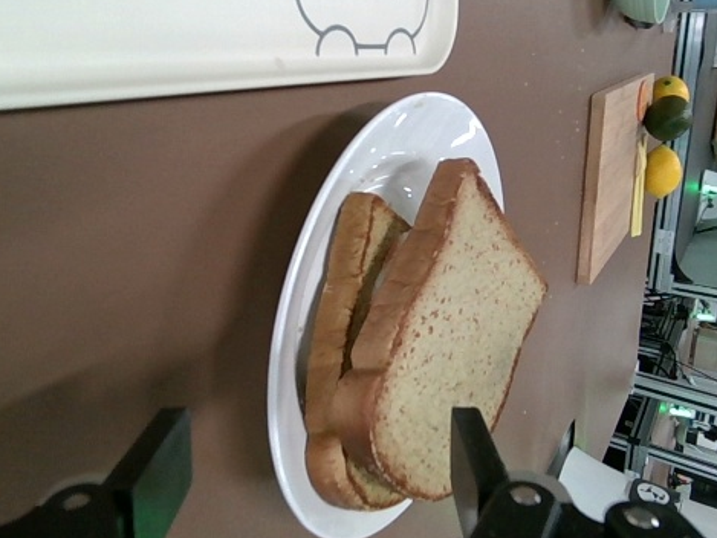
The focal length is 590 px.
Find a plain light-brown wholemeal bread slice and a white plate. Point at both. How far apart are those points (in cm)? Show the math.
Plain light-brown wholemeal bread slice: at (460, 295), depth ≈ 27.4 cm
White plate: at (392, 158), depth ≈ 29.0 cm
Offset in the image plane ≈ 7.2 cm
Depth offset = 29.0 − 27.4 = 1.6 cm
Total distance = √(offset in the image plane² + depth offset²) = √(7.2² + 1.6²) = 7.4 cm
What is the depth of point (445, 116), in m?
0.302
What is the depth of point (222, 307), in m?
0.230
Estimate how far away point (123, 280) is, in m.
0.192
